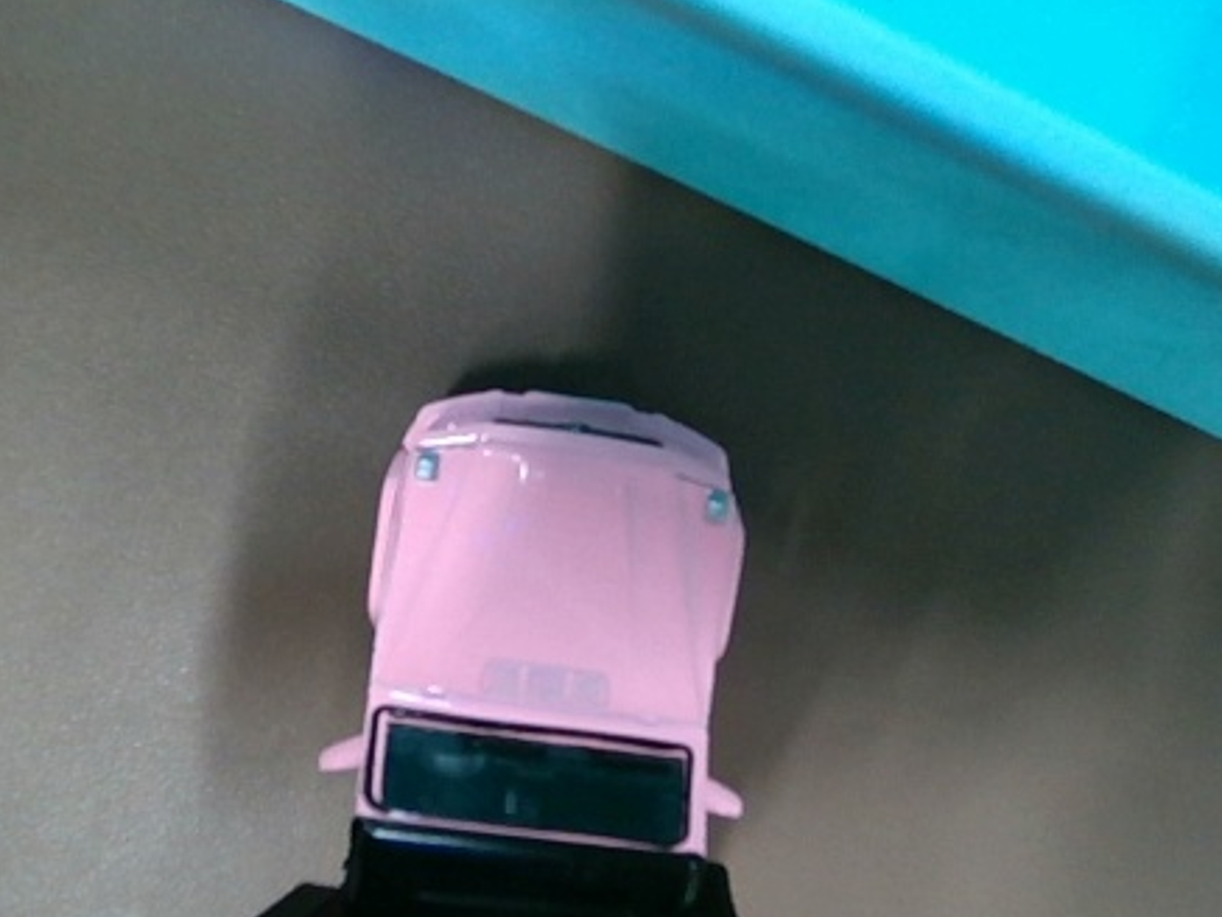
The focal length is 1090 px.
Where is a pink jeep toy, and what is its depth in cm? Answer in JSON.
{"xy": [557, 543], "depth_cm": 14.3}
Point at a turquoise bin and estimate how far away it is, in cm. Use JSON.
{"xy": [1122, 104], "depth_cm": 17.1}
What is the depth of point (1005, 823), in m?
0.18
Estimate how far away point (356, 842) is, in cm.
13.4
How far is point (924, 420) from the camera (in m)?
0.17
